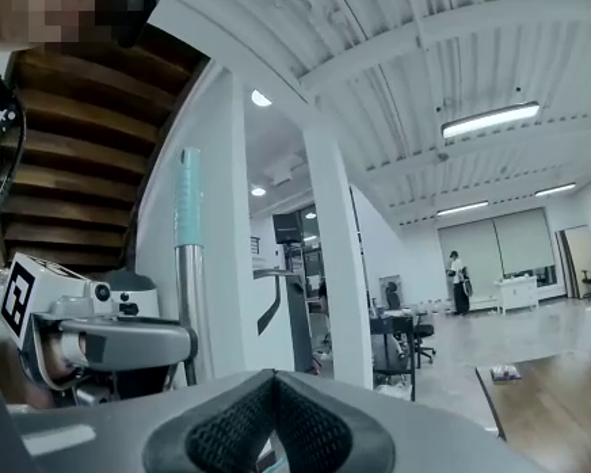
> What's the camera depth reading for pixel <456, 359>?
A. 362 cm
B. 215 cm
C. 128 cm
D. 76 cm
B
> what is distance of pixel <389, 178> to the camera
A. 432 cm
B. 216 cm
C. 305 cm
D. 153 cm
C
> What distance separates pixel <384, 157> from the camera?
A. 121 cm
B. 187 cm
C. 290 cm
C
